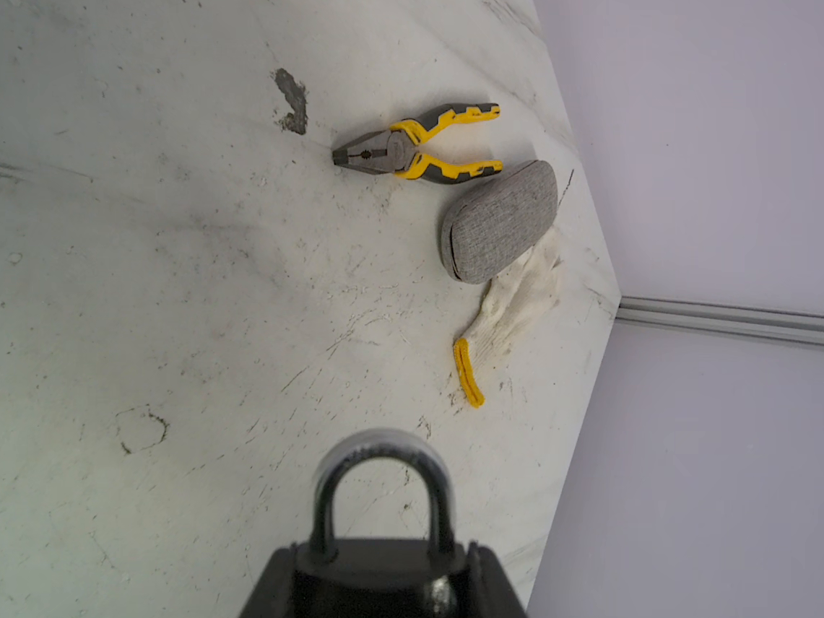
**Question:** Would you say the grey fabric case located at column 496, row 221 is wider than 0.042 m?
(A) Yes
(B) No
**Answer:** (A)

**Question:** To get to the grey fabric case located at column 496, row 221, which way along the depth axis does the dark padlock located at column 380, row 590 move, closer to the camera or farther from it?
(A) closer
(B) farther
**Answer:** (B)

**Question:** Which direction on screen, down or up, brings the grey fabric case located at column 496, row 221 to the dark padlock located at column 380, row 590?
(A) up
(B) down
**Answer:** (B)

